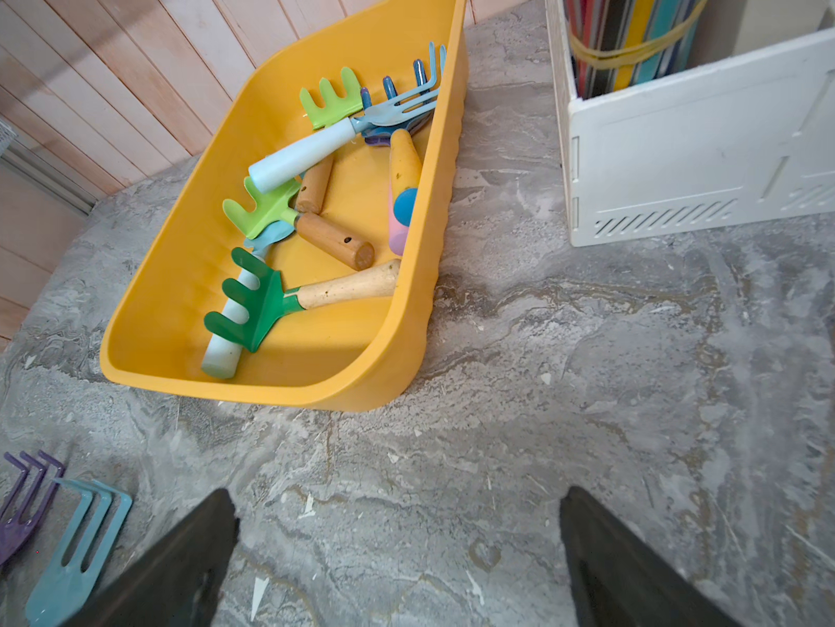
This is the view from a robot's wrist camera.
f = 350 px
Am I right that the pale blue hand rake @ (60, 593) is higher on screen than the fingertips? No.
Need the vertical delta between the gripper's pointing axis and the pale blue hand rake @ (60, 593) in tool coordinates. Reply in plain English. Roughly 198 millimeters down.
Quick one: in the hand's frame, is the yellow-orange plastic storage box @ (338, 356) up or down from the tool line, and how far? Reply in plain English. You'd move 52 millimeters down.
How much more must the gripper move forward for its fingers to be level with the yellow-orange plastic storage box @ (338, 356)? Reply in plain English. Roughly 148 millimeters ahead of the tips.
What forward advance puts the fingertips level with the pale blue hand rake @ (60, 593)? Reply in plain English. That'd be 76 millimeters.
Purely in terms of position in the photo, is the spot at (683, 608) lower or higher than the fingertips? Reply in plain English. In the photo, the spot at (683, 608) appears lower than the fingertips.
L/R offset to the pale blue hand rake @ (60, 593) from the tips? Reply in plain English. About 247 millimeters left.
